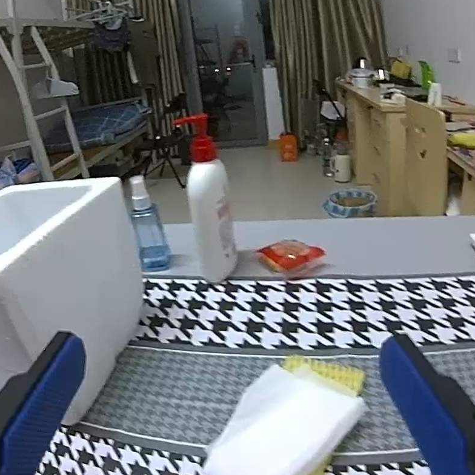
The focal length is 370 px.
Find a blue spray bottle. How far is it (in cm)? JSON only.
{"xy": [149, 225], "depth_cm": 46.8}
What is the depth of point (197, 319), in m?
0.390
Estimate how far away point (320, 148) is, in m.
3.225
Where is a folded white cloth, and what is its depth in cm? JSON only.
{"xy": [283, 431], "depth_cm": 22.8}
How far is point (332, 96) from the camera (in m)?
3.400
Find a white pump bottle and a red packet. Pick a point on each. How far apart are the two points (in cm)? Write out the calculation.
White pump bottle: at (210, 215), depth ≈ 40.9 cm
Red packet: at (290, 256), depth ≈ 43.7 cm
Gap across the image ≈ 10.4 cm
Depth gap = 43.7 - 40.9 = 2.8 cm
Straight-line distance = sqrt(gap across the image^2 + depth gap^2) = sqrt(10.4^2 + 2.8^2) = 10.8 cm
